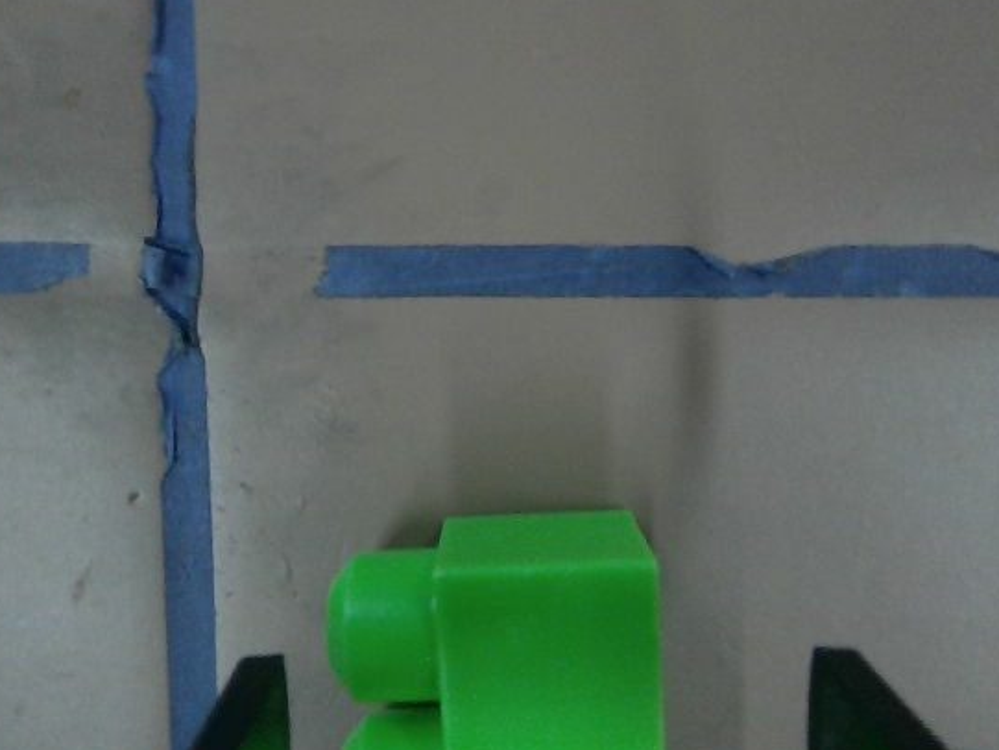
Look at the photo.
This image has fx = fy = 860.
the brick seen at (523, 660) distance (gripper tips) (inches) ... 0.8
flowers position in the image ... no flowers in this image
